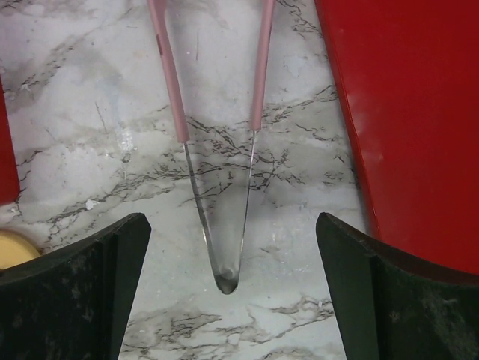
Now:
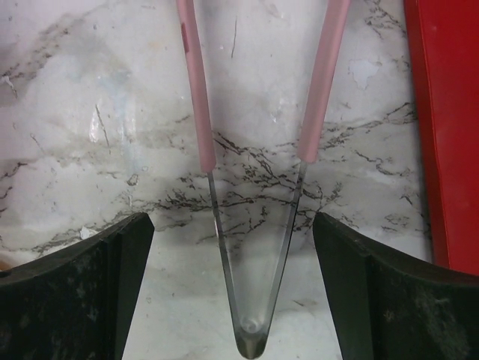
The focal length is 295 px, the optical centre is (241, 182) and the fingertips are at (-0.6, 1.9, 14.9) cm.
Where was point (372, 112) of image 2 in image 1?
[305, 93]
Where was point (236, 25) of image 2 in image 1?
[198, 36]
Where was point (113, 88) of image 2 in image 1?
[108, 88]
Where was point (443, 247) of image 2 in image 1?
[369, 199]
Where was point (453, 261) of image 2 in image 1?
[377, 210]
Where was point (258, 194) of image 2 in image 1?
[225, 163]
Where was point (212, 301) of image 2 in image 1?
[195, 254]
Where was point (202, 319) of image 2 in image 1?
[188, 271]
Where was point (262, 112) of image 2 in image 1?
[222, 99]
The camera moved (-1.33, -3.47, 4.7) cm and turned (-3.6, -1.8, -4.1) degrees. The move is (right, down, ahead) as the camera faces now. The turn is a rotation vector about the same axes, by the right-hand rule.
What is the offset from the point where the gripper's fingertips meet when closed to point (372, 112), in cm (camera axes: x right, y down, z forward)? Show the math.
In image 1: (305, 93)
Lens distortion: small
Without the rotation = (305, 93) rotated by (3.6, 1.8, 4.1) degrees = (323, 77)
Disparity in x = 323 − 372 = -49 px
Pixels from centre = 323 − 241 = 82 px
Depth = (focal length × move right − pixels from centre × move ahead) / disparity = (295 × (-1.33) − 82 × 4.7) / (-49) = (-392.35 − 385.4) / (-49) = -777.75 / (-49) = 15.9 cm
Right of the camera = (x − centre x) × depth / focal length = (372 − 241) × 15.9 / 295 = 7.1 cm
Down from the camera = (y − centre y) × depth / focal length = (112 − 182) × 15.9 / 295 = -3.8 cm
From the fingertips = (right, down, depth) − fingertips = (7.1, -3.8, 15.9) − (-0.6, 1.9, 14.9) = (7.7, -5.7, 1.0) cm
Between the fingers? no
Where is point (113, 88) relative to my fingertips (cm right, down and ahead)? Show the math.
In image 1: (108, 88)
Lens distortion: small
Without the rotation = (108, 88) rotated by (3.6, 1.8, 4.1) degrees = (124, 59)
Disparity in y = 59 − 88 = -29 px
Pixels from centre = 59 − 182 = -123 px
Depth = (focal length × move down − pixels from centre × move ahead) / disparity = (295 × (-3.47) − (-123) × 4.7) / (-29) = (-1023.65 − (-578.1)) / (-29) = -445.55 / (-29) = 15.4 cm
Right of the camera = (x − centre x) × depth / focal length = (113 − 241) × 15.4 / 295 = -6.7 cm
Down from the camera = (y − centre y) × depth / focal length = (88 − 182) × 15.4 / 295 = -4.9 cm
From the fingertips = (right, down, depth) − fingertips = (-6.7, -4.9, 15.4) − (-0.6, 1.9, 14.9) = (-6.1, -6.8, 0.5) cm
Between the fingers? no
